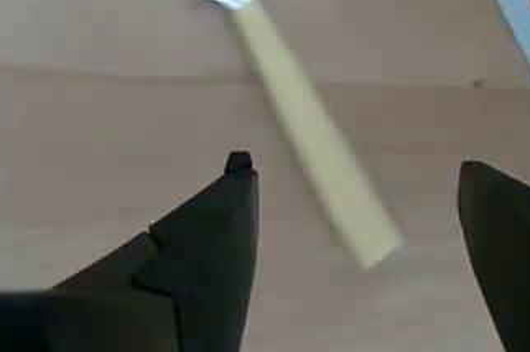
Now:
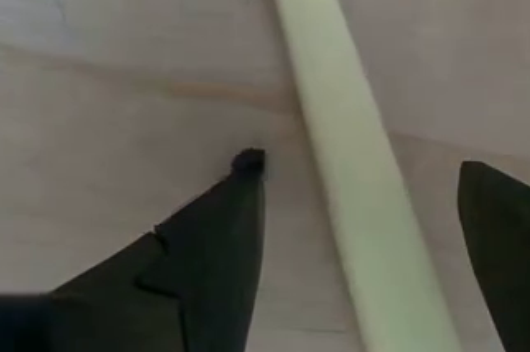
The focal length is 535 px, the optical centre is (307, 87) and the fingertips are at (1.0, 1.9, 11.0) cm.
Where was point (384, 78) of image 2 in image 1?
[308, 54]
